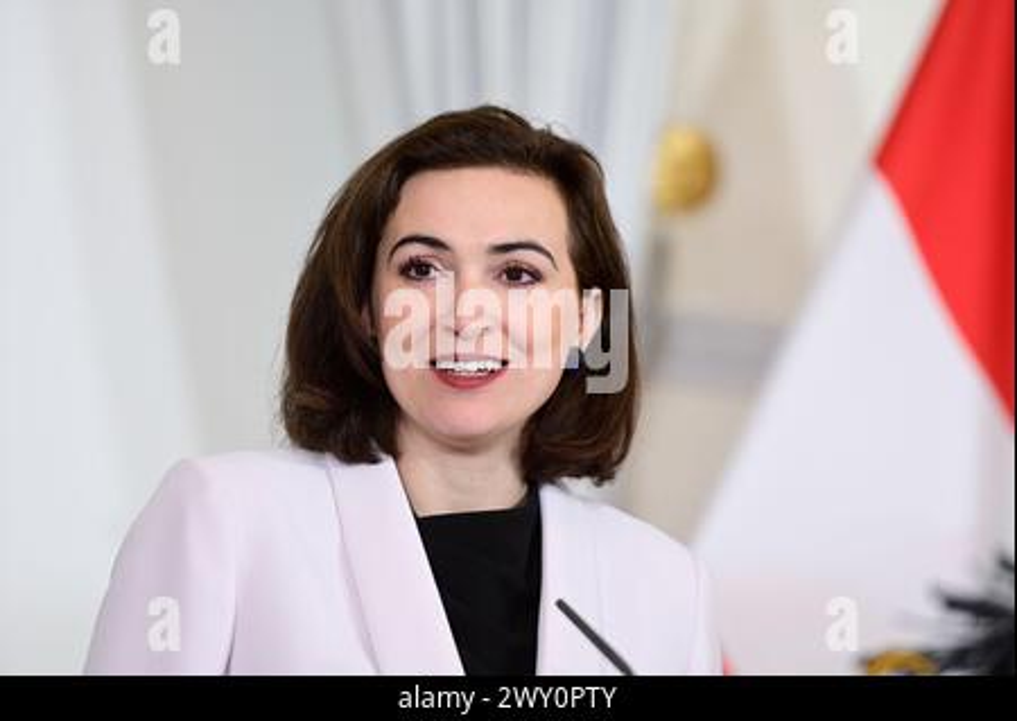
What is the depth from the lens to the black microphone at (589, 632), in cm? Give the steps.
Opposite edges: (556, 599), (632, 676)
Actual span parallel to the image plane ≈ 6.2 cm
Apparent span = √((632 - 556)² + (676 - 599)²) = 108 px
Focal length ≈ 5120 px
Depth = focal length · actual span / apparent span = 5120 · 6.2 / 108 = 293.9 cm
